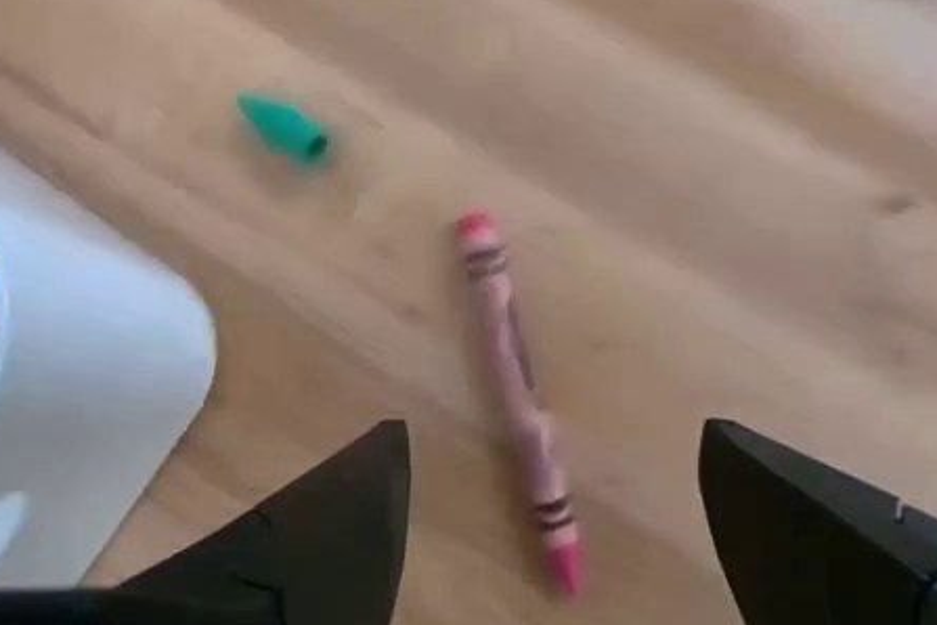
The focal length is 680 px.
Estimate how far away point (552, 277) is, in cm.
16.6
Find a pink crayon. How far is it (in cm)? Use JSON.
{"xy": [476, 227], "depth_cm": 16.6}
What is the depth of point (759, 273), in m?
0.164
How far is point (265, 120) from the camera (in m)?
0.167
